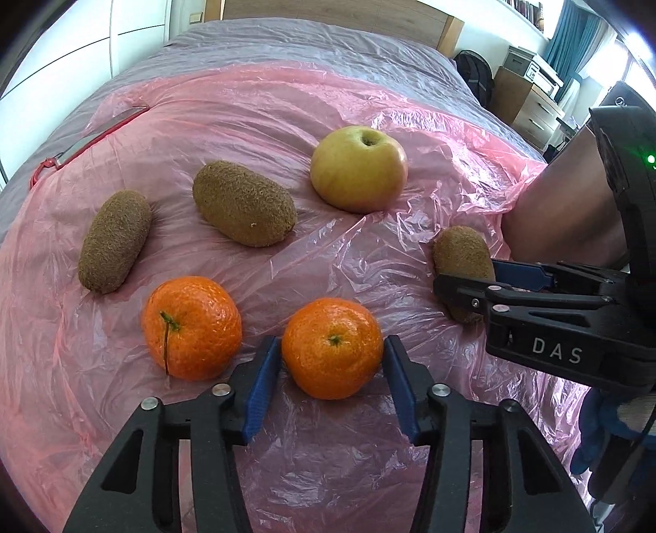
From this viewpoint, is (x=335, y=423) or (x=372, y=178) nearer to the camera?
(x=335, y=423)

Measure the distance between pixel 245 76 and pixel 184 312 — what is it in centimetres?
33.2

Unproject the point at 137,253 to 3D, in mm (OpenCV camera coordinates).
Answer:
(-118, -15, 123)

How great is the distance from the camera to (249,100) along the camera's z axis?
21.0cm

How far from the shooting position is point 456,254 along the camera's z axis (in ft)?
0.49

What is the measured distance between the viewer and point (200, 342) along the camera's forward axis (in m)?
0.09

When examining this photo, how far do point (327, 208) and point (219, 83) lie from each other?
0.25 metres

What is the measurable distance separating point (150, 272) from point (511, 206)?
12.97 inches

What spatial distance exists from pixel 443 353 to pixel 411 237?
79mm

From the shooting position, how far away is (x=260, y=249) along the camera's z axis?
139 millimetres

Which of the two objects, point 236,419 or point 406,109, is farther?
point 406,109

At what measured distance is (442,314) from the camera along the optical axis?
0.15 metres

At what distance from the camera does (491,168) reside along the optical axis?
0.859 feet

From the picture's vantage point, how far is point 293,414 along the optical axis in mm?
101

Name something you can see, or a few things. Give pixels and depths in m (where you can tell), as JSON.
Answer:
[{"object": "red zip strip", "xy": [90, 139]}, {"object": "mandarin", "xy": [332, 348], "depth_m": 0.093}, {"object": "backpack", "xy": [475, 78]}, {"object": "pink plastic sheet", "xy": [328, 115], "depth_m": 0.211}, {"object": "yellow-green apple", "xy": [358, 168], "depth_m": 0.151}]

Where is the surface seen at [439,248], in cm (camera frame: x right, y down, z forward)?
(7.4, -1.9, 15.8)

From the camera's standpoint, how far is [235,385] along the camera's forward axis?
3.07 inches
